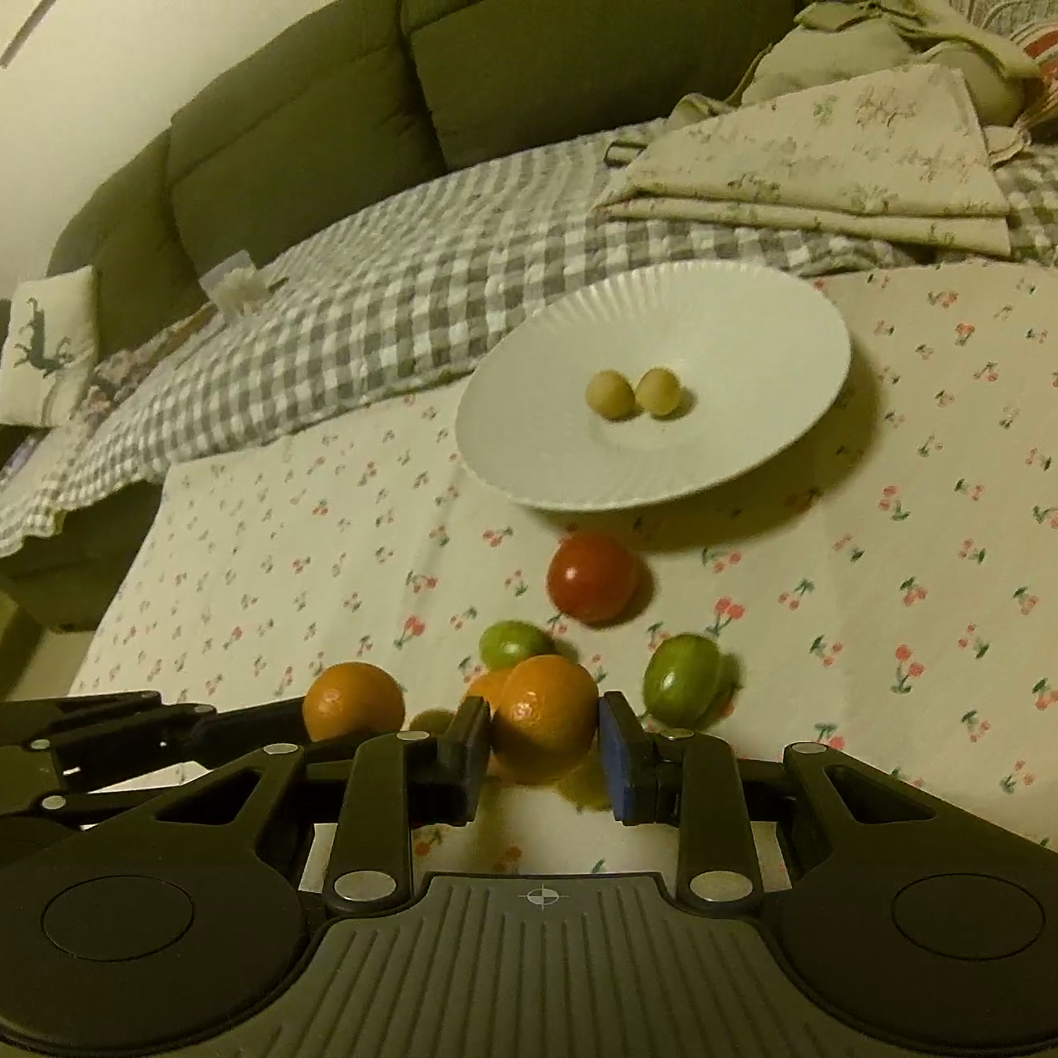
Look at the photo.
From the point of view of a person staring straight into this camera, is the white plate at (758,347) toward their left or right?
left
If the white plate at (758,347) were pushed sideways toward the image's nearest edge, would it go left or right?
right
